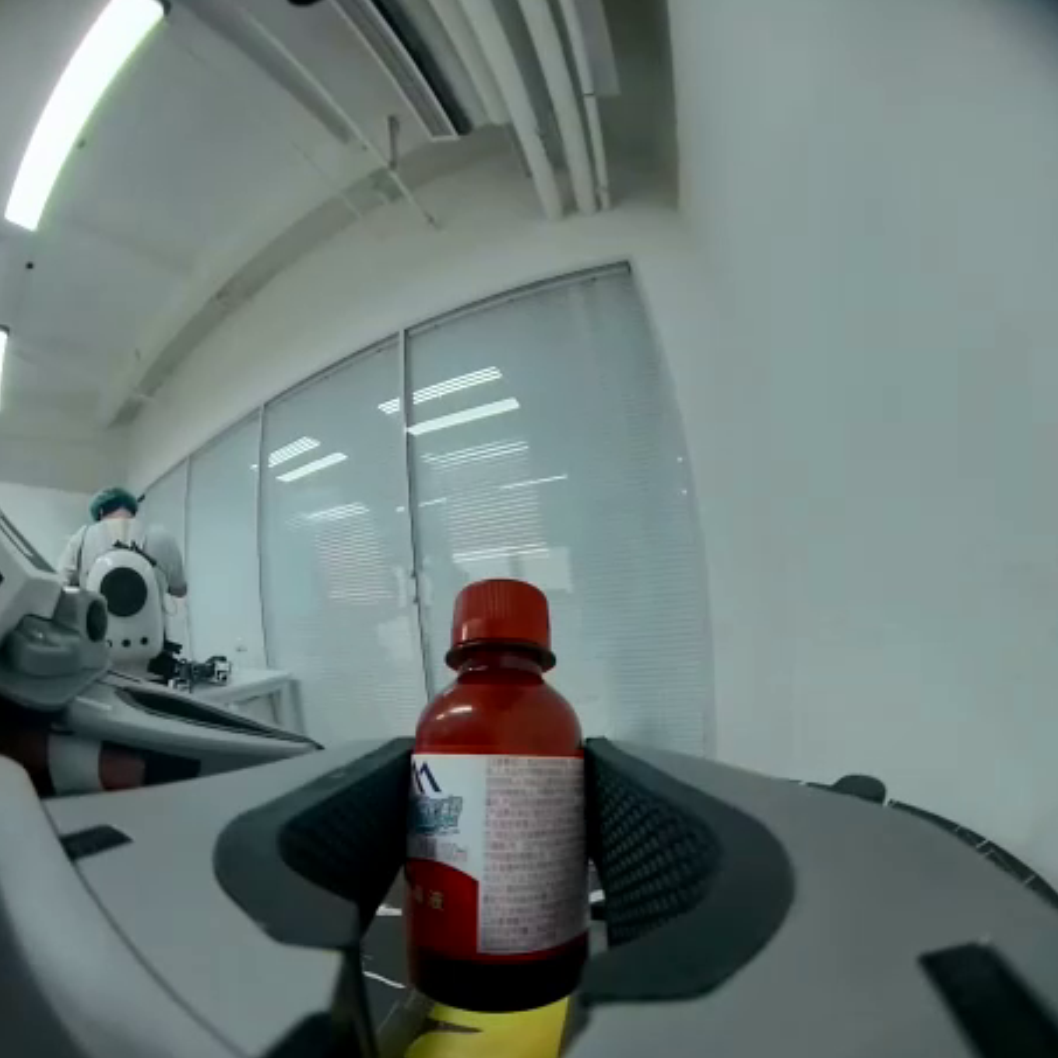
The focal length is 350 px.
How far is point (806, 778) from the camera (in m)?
0.893
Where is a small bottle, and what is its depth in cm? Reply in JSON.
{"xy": [496, 844], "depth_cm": 7.6}
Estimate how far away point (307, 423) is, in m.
1.720
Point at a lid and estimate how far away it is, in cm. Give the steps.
Location: (496, 610)
Opposite edges: (454, 623), (547, 623)
Size in pixels = 547 - 454 = 93 px
Real size ≈ 2.9 cm
Distance = focal length · real size / size in pixels = 350 · 2.9 / 93 = 10.9 cm
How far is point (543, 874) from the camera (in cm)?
7.5
